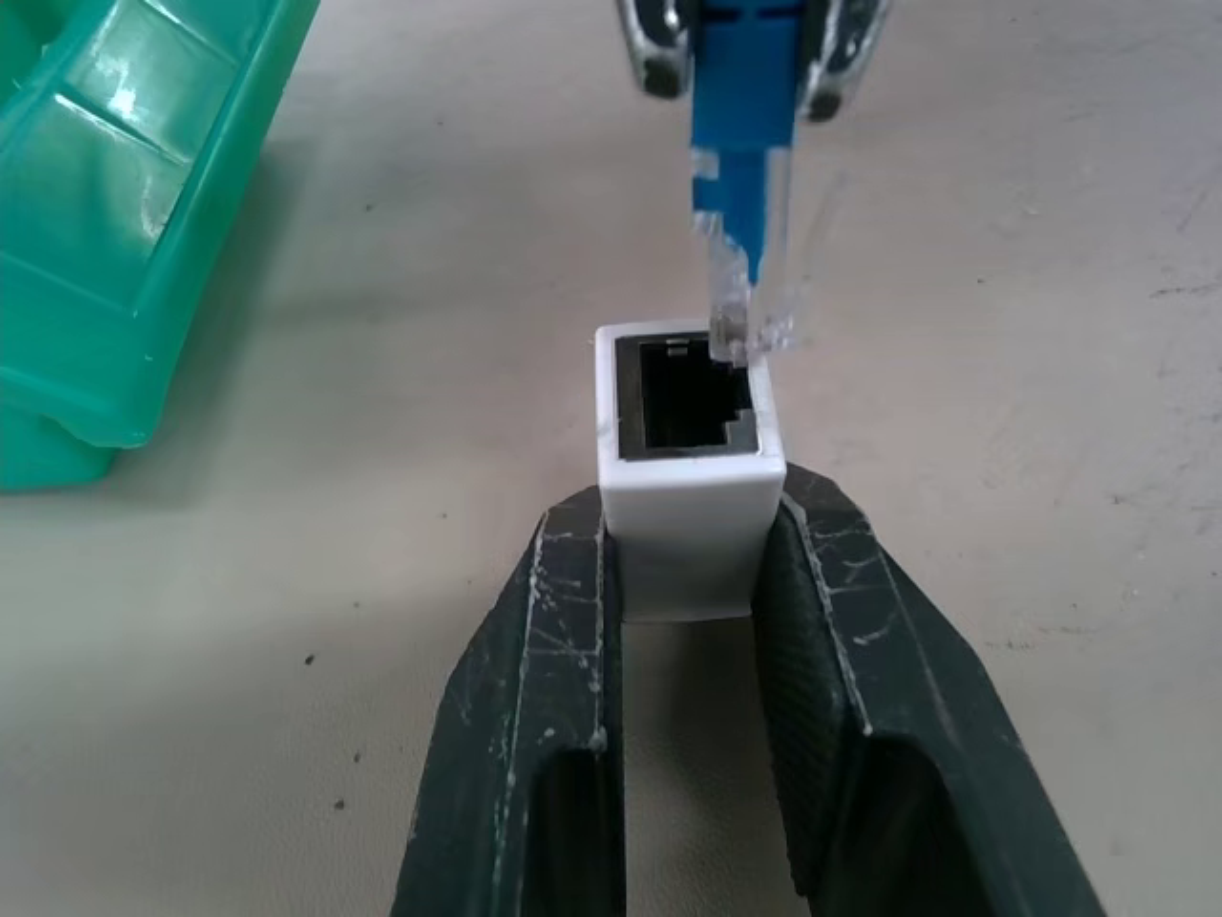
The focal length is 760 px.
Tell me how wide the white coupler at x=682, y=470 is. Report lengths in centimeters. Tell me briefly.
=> It measures about 2 cm.
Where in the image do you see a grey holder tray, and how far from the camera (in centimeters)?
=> I can't answer that: there isn't a grey holder tray in the photo.
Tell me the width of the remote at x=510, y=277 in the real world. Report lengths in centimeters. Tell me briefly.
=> This photo doesn't show any remote.
